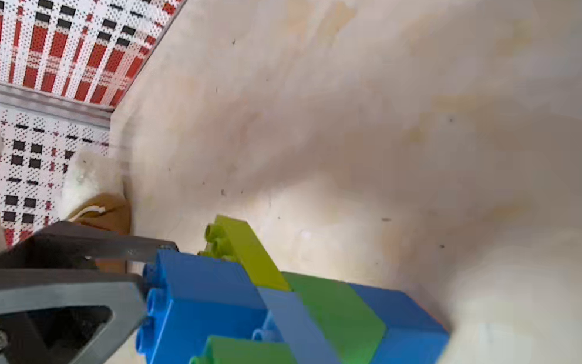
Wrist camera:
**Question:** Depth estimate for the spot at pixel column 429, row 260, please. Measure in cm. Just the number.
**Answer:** 21.9

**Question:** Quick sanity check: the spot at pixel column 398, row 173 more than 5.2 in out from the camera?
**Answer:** Yes.

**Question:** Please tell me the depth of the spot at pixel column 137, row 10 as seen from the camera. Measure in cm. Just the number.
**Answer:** 61.8

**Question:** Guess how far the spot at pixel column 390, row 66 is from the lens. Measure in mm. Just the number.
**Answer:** 256

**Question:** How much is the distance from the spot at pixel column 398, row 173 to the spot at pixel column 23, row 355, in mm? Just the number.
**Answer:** 205

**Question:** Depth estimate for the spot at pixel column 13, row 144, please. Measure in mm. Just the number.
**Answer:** 718

